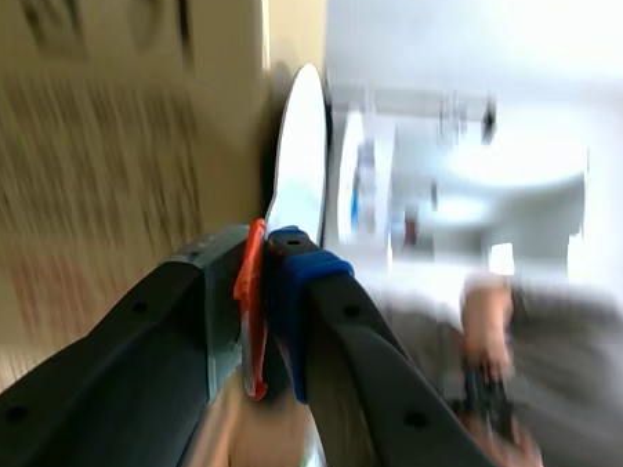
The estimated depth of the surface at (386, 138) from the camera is 2.5 metres.
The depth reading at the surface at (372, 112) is 2.5 metres.
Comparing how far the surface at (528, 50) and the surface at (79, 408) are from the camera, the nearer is the surface at (79, 408).
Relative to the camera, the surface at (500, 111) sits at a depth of 2.4 metres.
